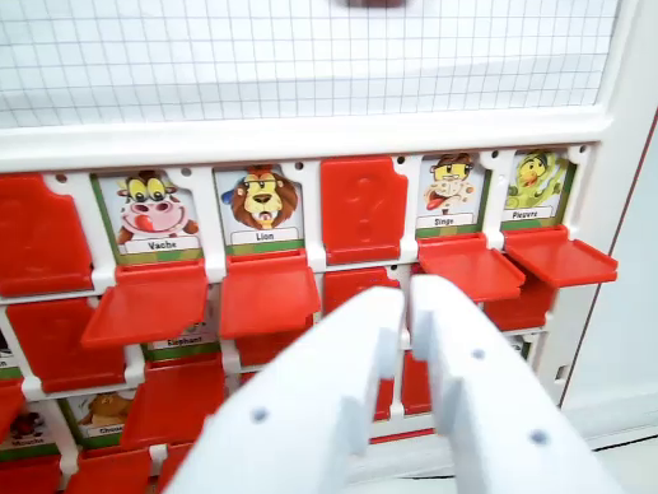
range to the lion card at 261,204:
14 centimetres
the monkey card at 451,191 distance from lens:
15 centimetres
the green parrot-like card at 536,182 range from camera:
15 centimetres
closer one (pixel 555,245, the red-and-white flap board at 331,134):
the red-and-white flap board at 331,134
